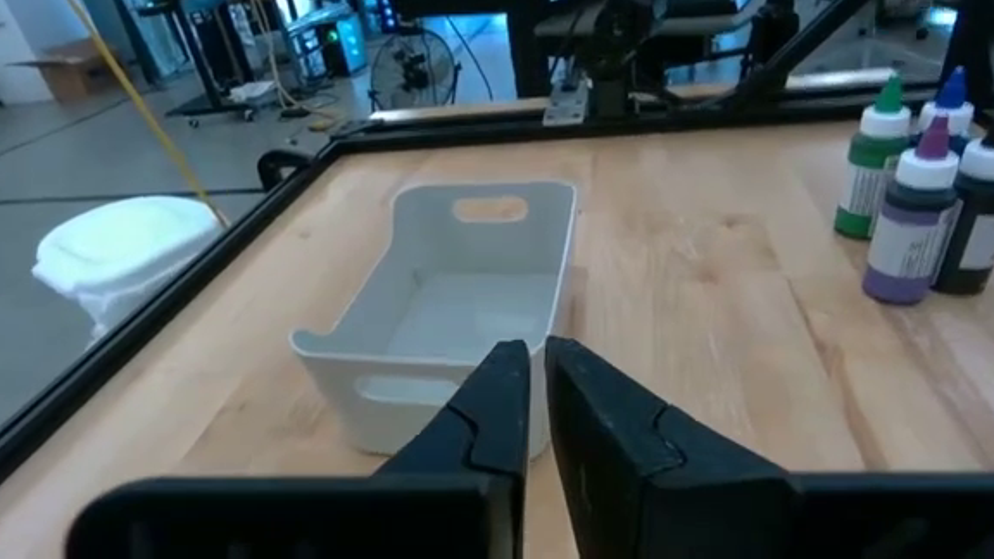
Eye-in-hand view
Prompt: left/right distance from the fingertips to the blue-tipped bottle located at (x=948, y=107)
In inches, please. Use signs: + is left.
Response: -11.6

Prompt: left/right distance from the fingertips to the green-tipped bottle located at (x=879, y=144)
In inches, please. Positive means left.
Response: -10.4

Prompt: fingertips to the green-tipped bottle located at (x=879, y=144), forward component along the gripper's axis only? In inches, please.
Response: 11.4

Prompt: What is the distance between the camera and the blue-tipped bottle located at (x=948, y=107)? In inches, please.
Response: 14.2

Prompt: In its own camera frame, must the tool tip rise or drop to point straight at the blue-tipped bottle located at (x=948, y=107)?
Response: up

